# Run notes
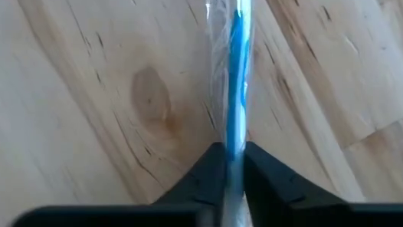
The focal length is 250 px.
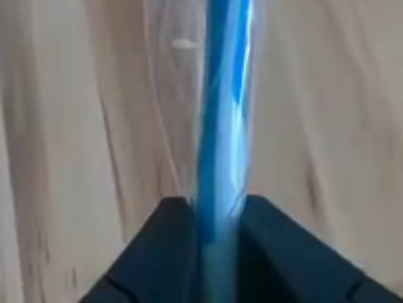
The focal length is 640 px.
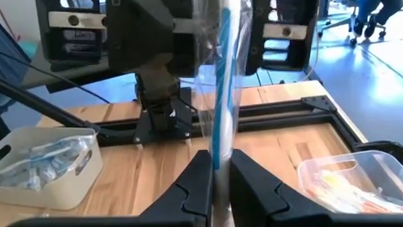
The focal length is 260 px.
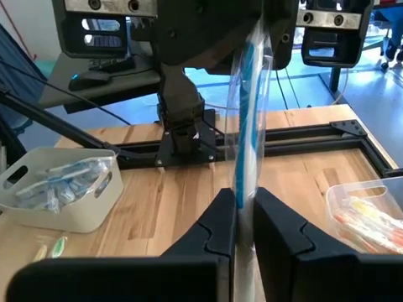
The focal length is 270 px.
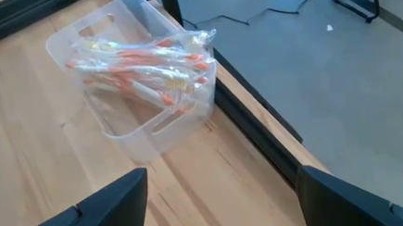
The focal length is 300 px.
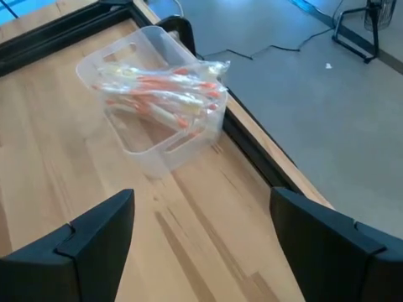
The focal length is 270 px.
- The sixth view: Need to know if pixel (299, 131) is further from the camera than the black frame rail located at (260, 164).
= yes
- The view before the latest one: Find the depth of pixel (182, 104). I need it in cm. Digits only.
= 30.5
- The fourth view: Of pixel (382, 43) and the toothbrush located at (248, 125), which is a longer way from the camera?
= pixel (382, 43)
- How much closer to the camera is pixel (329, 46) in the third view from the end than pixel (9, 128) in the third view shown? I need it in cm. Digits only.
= 39.5
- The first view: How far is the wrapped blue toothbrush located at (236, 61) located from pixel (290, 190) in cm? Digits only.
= 5.9
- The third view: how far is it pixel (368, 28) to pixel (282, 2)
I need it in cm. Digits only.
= 315.1
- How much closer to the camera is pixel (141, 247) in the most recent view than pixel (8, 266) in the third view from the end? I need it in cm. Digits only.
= 13.5
